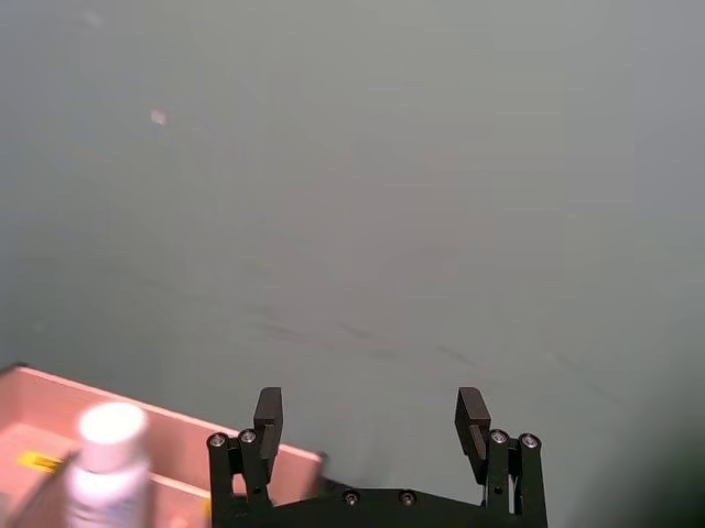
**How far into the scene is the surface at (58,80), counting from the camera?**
The z-distance from the camera to the surface at (58,80) is 0.460m.

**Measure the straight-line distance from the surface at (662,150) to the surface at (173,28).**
A straight line from the surface at (662,150) to the surface at (173,28) would be 0.468m long.

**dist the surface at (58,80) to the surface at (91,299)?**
Measured point to point, the surface at (58,80) and the surface at (91,299) are 0.246m apart.

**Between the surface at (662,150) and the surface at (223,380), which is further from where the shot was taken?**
Between the surface at (223,380) and the surface at (662,150), the greater distance from the camera belongs to the surface at (223,380).

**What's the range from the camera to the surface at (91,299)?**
From the viewpoint of this photo, the surface at (91,299) is 0.516m away.

